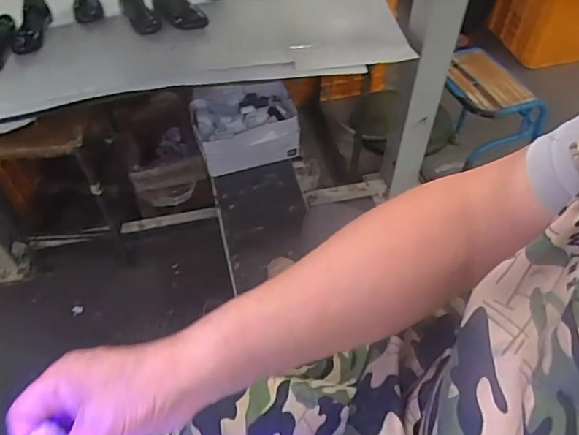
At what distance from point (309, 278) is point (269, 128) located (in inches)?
41.38

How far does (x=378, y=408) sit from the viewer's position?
0.45 metres

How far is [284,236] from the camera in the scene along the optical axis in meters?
1.38

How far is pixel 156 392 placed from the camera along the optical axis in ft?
1.04

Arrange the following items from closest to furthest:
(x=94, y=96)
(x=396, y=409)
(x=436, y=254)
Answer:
(x=436, y=254) → (x=396, y=409) → (x=94, y=96)

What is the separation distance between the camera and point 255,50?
1.34m

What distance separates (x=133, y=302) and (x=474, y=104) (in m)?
1.22

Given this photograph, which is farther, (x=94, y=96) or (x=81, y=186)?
(x=81, y=186)

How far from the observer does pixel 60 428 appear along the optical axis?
32.0 cm

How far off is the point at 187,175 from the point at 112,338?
0.56m

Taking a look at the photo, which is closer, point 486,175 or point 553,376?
point 553,376

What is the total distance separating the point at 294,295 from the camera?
367 mm

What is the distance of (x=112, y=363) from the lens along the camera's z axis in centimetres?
32.5

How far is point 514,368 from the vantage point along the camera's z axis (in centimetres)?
30.1

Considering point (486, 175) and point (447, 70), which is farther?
point (447, 70)

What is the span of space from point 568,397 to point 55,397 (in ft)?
0.98

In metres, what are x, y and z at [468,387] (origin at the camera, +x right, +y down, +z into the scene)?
(0.109, 0.103, 0.314)

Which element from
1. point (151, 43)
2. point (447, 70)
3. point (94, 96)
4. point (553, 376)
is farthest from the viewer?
point (447, 70)

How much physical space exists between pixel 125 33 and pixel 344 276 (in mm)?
1164

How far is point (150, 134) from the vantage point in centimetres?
176.6

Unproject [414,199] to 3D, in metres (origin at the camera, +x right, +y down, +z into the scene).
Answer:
(0.098, -0.015, 0.394)

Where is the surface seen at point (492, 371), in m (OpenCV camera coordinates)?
(0.122, 0.092, 0.311)

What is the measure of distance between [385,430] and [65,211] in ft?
5.41
